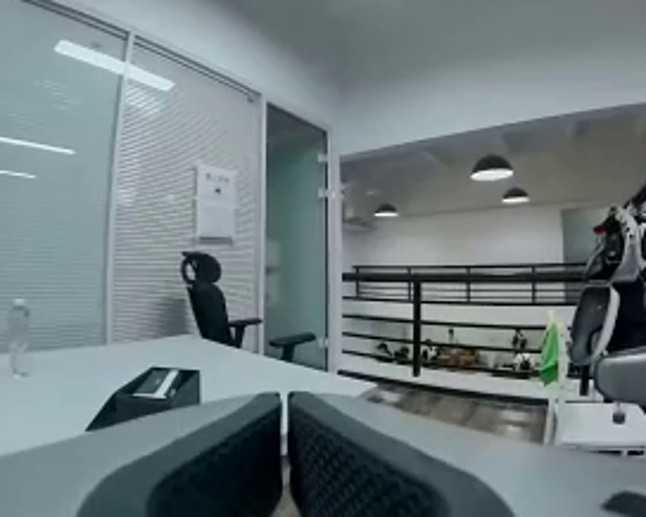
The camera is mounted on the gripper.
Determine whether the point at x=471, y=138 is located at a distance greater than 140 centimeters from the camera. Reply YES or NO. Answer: YES
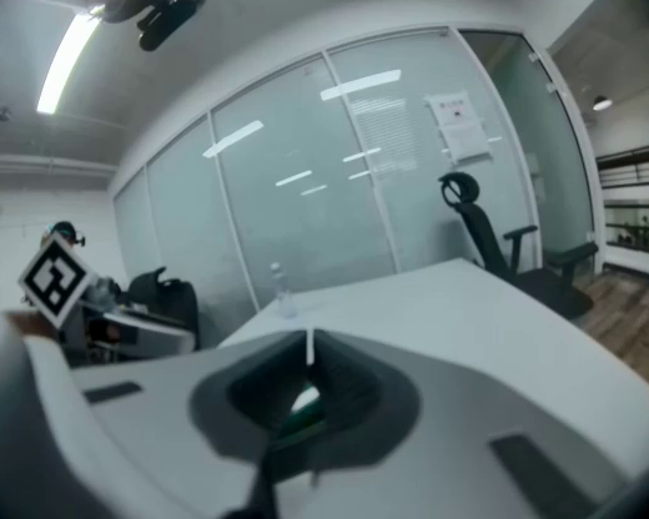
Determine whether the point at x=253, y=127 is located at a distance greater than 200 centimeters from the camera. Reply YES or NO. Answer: NO
